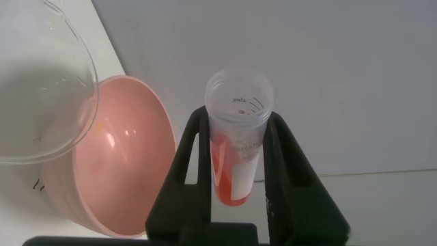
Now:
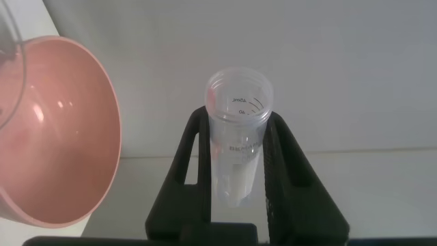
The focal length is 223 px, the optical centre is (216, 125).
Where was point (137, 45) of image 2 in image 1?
[187, 76]
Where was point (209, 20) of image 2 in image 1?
[249, 42]
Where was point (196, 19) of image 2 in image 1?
[237, 44]
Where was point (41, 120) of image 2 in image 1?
[113, 148]
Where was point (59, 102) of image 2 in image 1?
[126, 131]
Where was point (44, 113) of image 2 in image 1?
[115, 142]
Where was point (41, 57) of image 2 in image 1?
[112, 94]
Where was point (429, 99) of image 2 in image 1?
out of view
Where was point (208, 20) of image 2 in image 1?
[248, 42]
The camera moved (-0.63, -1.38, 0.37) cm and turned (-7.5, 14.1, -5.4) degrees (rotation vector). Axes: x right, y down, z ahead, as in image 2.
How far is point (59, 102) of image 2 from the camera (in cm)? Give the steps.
Match in image 1: (126, 131)
Lens distortion: small
Corrected for the turn = (126, 131) rotated by (7.5, -14.1, 5.4) degrees = (54, 88)
Disparity in y = 88 − 102 = -14 px
Pixels from centre = 88 − 125 = -37 px
Depth = (focal length × move down − pixels from centre × move ahead) ÷ disparity = (223 × (-1.38) − (-37) × 0.37) ÷ (-14) = (-307.74 − (-13.69)) ÷ (-14) = -294.05 ÷ (-14) = 21.0 cm
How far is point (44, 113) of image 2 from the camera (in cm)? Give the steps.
Match in image 1: (115, 142)
Lens distortion: small
Corrected for the turn = (115, 142) rotated by (7.5, -14.1, 5.4) degrees = (39, 99)
Disparity in y = 99 − 113 = -14 px
Pixels from centre = 99 − 125 = -26 px
Depth = (focal length × move down − pixels from centre × move ahead) ÷ disparity = (223 × (-1.38) − (-26) × 0.37) ÷ (-14) = (-307.74 − (-9.62)) ÷ (-14) = -298.12 ÷ (-14) = 21.3 cm
